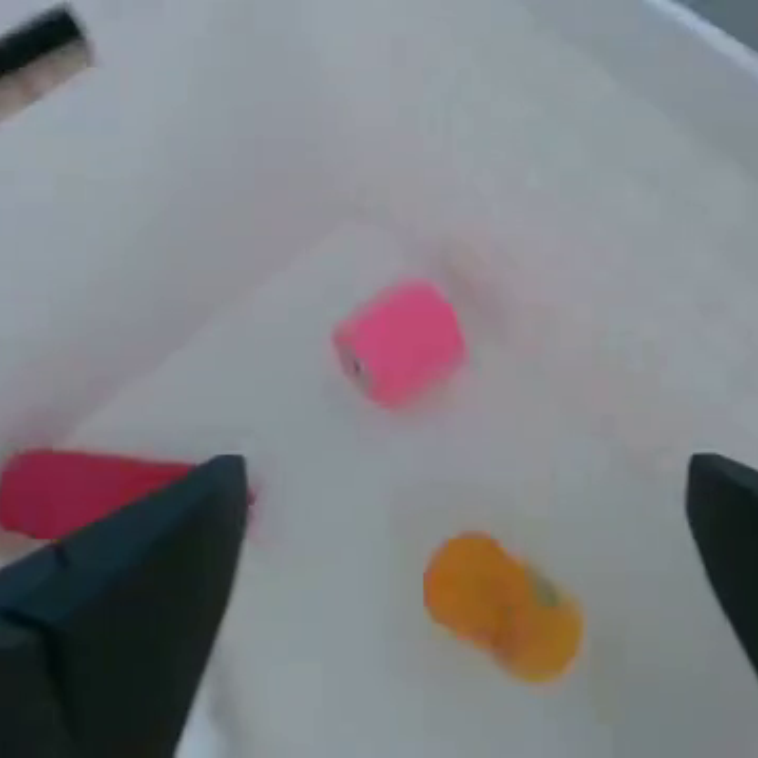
true width of the pink roll	6 cm
the red cylinder camera distance	33 cm
camera depth of the pink roll	34 cm
